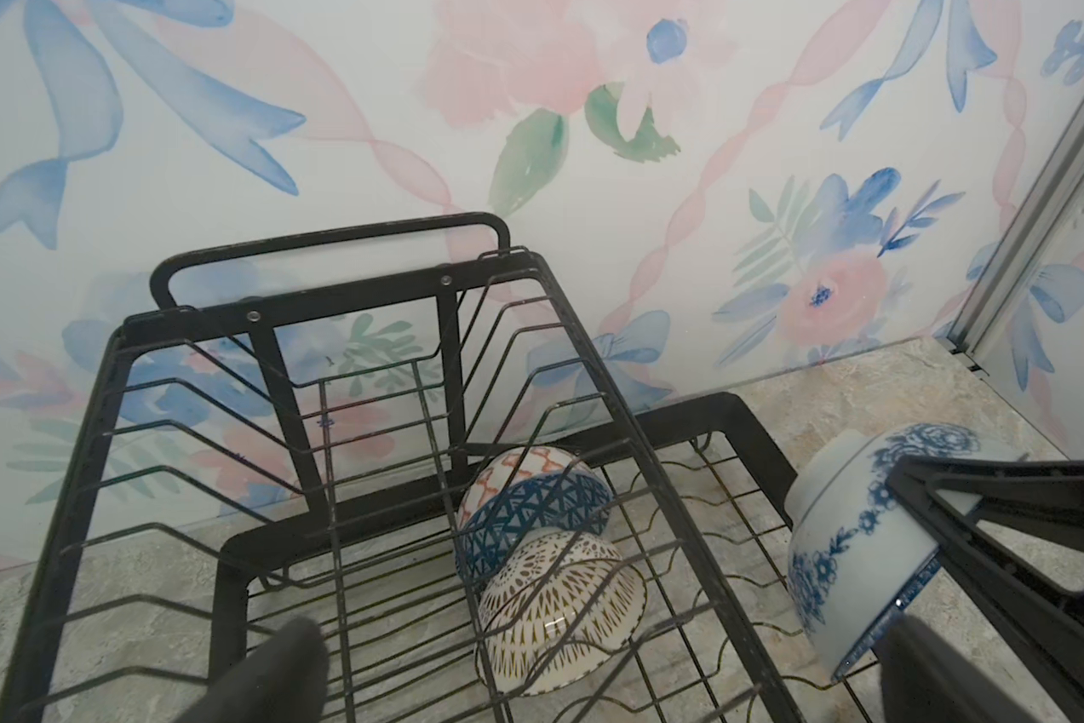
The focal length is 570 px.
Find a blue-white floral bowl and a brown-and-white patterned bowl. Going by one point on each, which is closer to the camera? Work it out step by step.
Blue-white floral bowl: at (848, 555), depth ≈ 20.7 cm
Brown-and-white patterned bowl: at (560, 617), depth ≈ 34.1 cm
Compare the depths: 20.7 < 34.1
Answer: blue-white floral bowl
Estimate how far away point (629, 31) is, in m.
0.38
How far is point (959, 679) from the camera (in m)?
0.08
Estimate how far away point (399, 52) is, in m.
0.34
